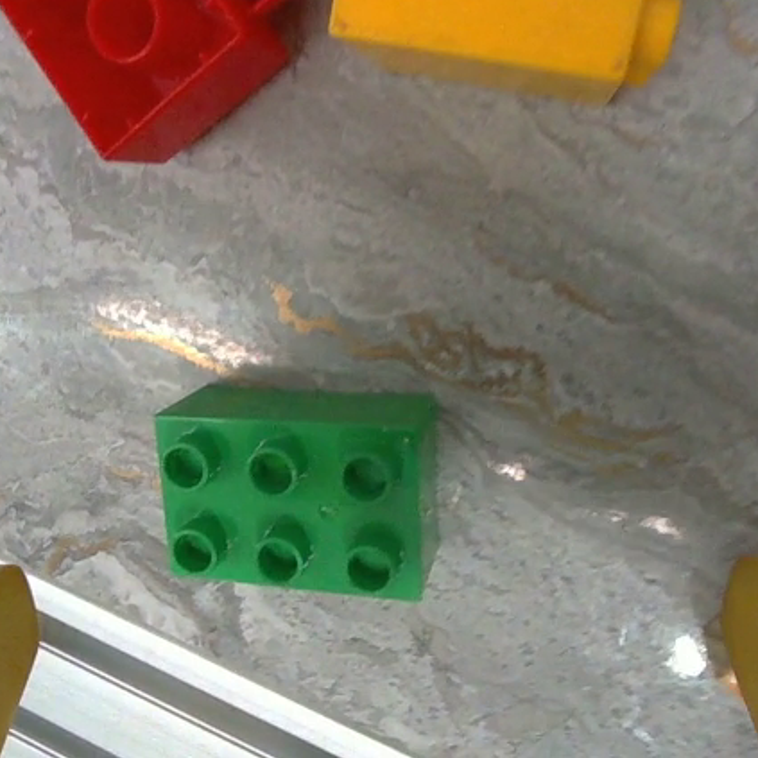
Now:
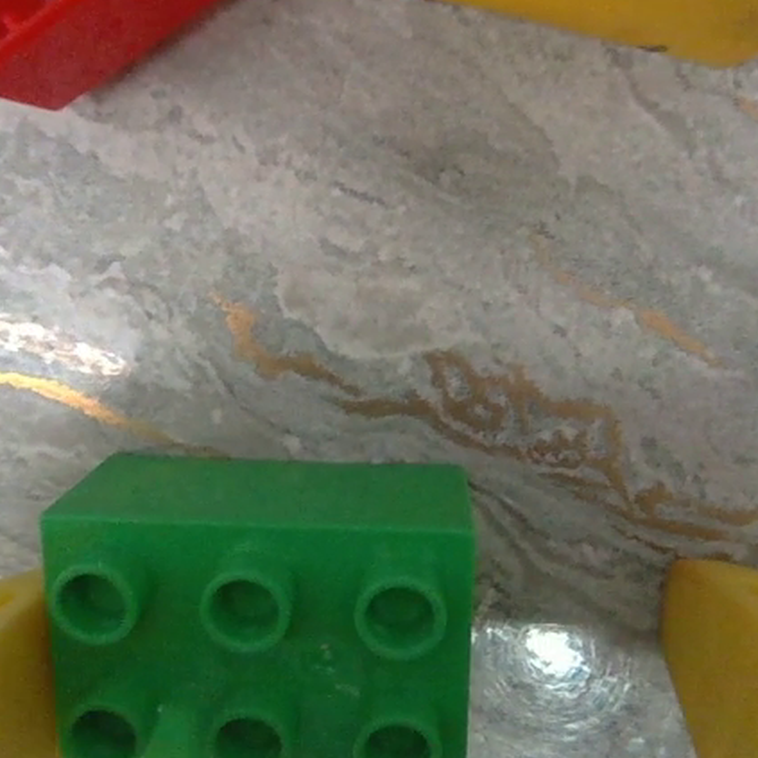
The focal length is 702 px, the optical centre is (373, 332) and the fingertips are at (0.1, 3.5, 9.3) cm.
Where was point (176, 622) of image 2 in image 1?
[234, 483]
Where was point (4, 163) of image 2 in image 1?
[134, 197]
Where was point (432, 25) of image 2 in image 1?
[398, 91]
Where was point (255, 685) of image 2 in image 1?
[281, 524]
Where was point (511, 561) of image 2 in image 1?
[473, 465]
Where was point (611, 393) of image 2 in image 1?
[538, 342]
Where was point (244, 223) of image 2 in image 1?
[282, 229]
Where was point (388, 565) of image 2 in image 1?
[358, 446]
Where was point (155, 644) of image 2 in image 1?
[222, 497]
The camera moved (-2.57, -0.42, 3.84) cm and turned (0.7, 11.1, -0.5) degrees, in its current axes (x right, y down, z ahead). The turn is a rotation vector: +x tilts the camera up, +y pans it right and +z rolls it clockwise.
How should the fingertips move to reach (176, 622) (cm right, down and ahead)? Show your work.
Match in image 1: (234, 483)
Lens distortion: small
Corrected for the turn = (234, 483) rotated by (-0.7, -11.1, 0.5) degrees = (83, 500)
Parallax in y = 500 - 622 = -122 px
Pixels from centre = 500 - 332 = 168 px
Depth = (focal length × move down - pixels from centre × move ahead) / parallax = (702 × (-0.42) - 168 × 3.84) / (-122) = (-294.84 - 645.12) / (-122) = -939.96 / (-122) = 7.7 cm
Right of the camera = (x - centre x) × depth / focal length = (176 - 373) × 7.7 / 702 = -2.2 cm
Down from the camera = (y - centre y) × depth / focal length = (622 - 332) × 7.7 / 702 = 3.2 cm
From the fingertips = (right, down, depth) - fingertips = (-2.2, 3.2, 7.7) - (0.1, 3.5, 9.3) = (-2.3, -0.3, -1.6) cm
If I closed now, would that point be between the fingertips? maybe
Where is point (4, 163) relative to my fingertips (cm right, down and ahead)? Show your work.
Match in image 1: (134, 197)
Lens distortion: small, but the parallax is too slight for a reliable depth
Depth by eye ≈ 8.8 cm
Right of the camera = (x - centre x) × depth / focal length = (4 - 373) × 8.8 / 702 = -4.6 cm
Down from the camera = (y - centre y) × depth / focal length = (163 - 332) × 8.8 / 702 = -2.1 cm
From the fingertips = (right, down, depth) - fingertips = (-4.6, -2.1, 8.8) - (0.1, 3.5, 9.3) = (-4.7, -5.6, -0.5) cm
If I closed now, would that point be between the fingertips? no
